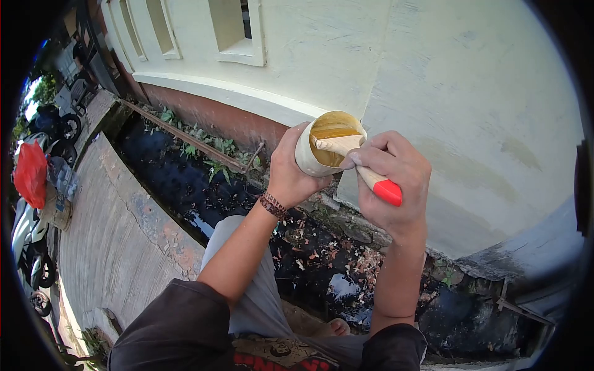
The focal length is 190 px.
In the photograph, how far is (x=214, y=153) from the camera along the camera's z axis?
0.785 meters

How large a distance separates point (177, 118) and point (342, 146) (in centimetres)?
133.8

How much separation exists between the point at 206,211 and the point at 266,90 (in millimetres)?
808

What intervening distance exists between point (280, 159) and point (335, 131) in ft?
0.286

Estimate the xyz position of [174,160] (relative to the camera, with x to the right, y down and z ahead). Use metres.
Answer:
(-0.947, -0.211, 1.220)

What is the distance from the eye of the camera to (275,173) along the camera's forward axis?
281mm

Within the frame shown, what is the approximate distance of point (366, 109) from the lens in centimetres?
37.7

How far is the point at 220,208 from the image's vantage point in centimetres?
104.4

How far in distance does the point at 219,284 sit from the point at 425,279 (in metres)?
1.096

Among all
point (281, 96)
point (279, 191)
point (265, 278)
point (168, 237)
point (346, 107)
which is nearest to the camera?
point (279, 191)

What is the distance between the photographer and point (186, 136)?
84.6cm

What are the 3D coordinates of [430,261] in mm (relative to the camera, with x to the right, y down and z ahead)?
(715, 400, 789)

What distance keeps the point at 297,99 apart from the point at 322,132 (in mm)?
302

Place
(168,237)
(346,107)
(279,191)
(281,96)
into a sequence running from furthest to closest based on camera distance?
1. (168,237)
2. (281,96)
3. (346,107)
4. (279,191)

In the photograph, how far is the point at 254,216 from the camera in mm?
285

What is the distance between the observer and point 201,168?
1187 millimetres

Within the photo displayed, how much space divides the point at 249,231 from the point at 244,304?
16.3cm

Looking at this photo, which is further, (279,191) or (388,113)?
(388,113)

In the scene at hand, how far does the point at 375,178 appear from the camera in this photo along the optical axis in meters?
0.161

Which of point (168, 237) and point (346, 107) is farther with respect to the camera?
point (168, 237)

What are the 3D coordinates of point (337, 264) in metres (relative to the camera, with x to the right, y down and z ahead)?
(0.198, 0.388, 0.903)

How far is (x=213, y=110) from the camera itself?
75.6cm

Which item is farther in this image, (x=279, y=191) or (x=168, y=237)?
(x=168, y=237)
